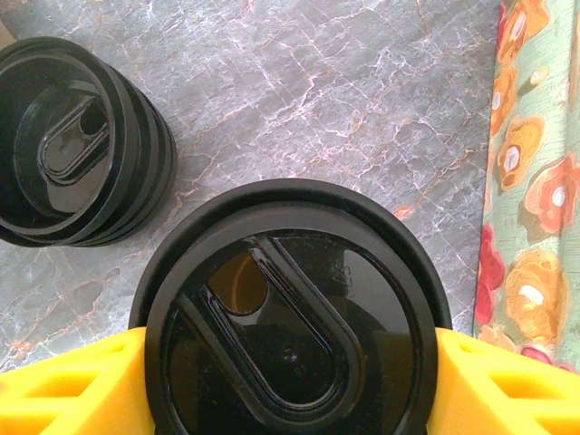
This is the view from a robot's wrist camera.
**Need the farther of the point at (120, 27) and the takeout coffee near (290, 317) from the camera.**
the point at (120, 27)

**Need the farther of the point at (149, 188) and the point at (112, 59) from the camera.**
the point at (112, 59)

**Need the farther of the point at (150, 410) and the point at (355, 110) from the camera.**
the point at (355, 110)

**What's the camera depth reading for the point at (406, 288), in cm? No need to be exact.**
~8 centimeters

**How far away from the viewer does the point at (164, 271) sit, in cm? No need to be exact.**
~10 centimeters

**How far from the takeout coffee near (290, 317) is the point at (355, 110), in cm? No need to be exact.**
~16 centimeters

**Could you work out the distance between the point at (120, 27) and the point at (149, 188), in cm? No need to be exact.**
~12 centimeters

**How far is the point at (164, 271) located from the point at (150, 410), in cm? No need to be exact.**
~3 centimeters

